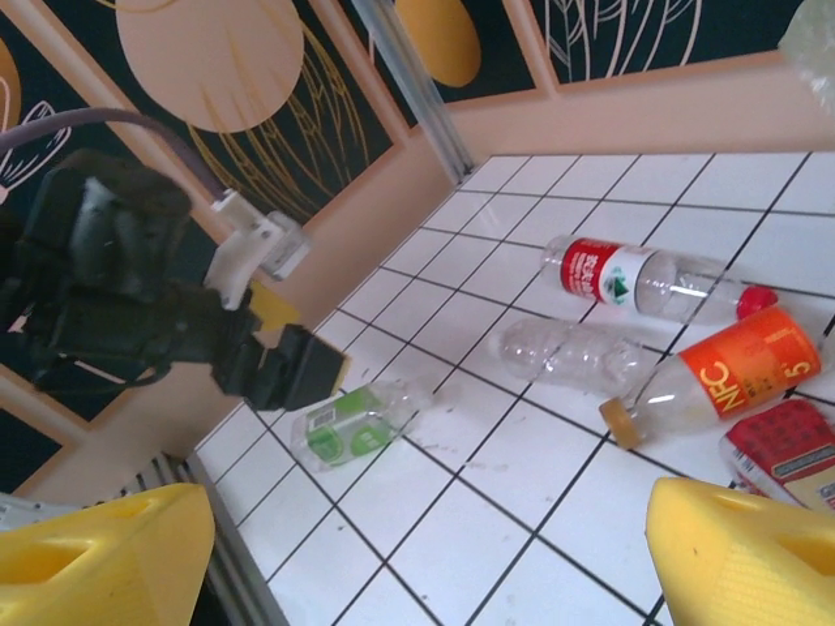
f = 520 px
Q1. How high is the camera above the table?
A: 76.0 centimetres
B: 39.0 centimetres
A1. B: 39.0 centimetres

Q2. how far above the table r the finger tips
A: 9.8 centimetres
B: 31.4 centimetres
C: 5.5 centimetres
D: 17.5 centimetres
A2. B: 31.4 centimetres

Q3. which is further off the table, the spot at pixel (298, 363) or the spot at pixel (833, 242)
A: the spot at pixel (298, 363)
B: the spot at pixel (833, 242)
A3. A: the spot at pixel (298, 363)

